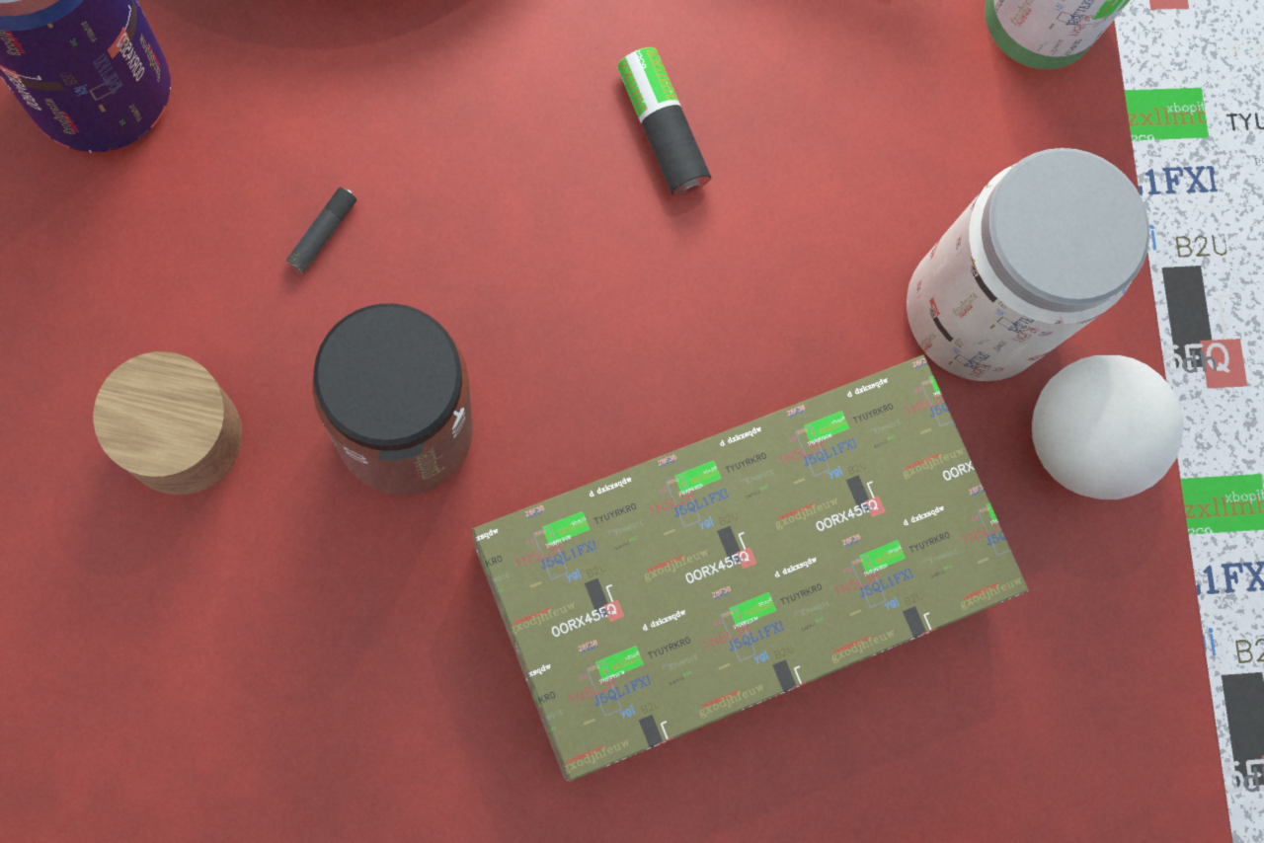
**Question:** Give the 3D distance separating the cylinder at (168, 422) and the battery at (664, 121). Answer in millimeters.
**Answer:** Roughly 269 millimeters.

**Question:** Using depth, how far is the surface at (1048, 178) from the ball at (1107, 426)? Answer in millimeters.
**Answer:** approx 120 millimeters

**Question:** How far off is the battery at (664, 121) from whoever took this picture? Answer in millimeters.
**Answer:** Its depth is about 746 millimeters.

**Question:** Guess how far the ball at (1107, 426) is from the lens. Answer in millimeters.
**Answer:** Estimated at 687 millimeters.

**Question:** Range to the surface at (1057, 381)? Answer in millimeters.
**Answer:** Around 712 millimeters.

